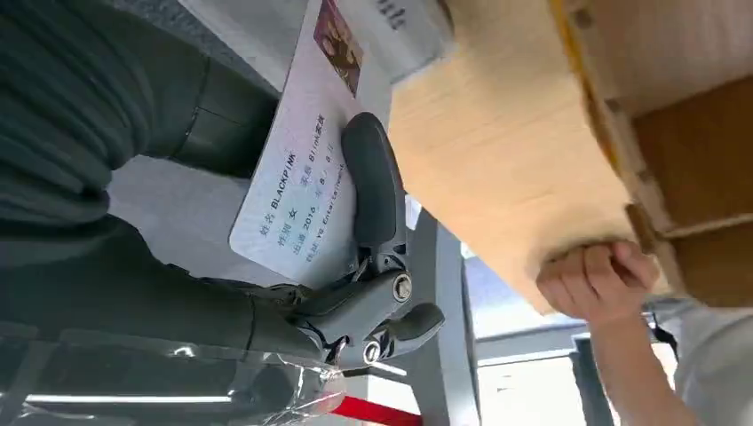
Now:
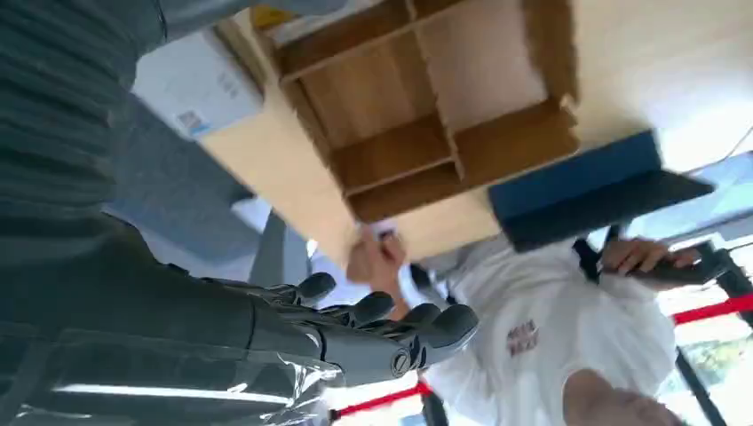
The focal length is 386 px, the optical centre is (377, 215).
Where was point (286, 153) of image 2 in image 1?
[475, 140]
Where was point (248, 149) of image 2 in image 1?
[414, 137]
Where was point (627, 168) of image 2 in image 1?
out of view
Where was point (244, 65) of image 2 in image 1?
out of view
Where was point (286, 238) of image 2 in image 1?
[438, 240]
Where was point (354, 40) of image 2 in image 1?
out of view
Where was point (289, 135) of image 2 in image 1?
[484, 107]
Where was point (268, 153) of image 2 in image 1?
[446, 141]
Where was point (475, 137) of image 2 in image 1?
out of view
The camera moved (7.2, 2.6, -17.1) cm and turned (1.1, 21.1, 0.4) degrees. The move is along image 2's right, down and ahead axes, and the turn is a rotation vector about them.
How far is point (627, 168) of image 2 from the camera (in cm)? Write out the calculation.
Match in image 1: out of view, so can't triangulate
Estimated depth: about 53.9 cm
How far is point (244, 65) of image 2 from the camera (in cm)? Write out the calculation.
Match in image 1: out of view, so can't triangulate
Estimated depth: about 32.4 cm
